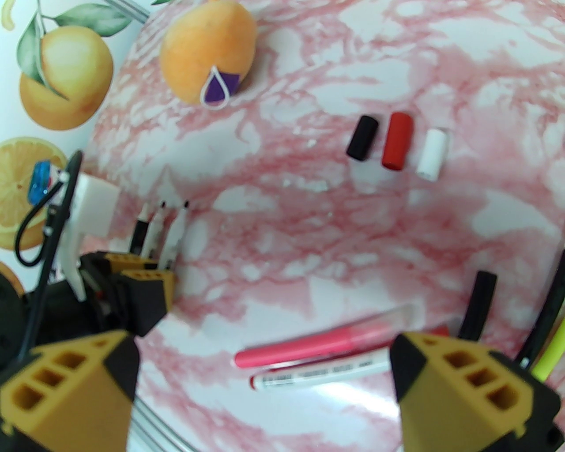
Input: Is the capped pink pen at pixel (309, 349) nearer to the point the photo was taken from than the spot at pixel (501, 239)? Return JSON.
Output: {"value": false}
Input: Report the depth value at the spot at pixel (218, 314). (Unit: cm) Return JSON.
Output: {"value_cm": 24.0}
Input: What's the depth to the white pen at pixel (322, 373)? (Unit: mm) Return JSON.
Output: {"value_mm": 163}
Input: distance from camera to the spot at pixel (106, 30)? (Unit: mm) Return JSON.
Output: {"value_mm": 567}
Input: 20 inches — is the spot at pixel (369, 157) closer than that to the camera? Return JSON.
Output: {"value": true}
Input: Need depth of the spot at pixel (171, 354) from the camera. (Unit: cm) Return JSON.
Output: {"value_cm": 26.2}
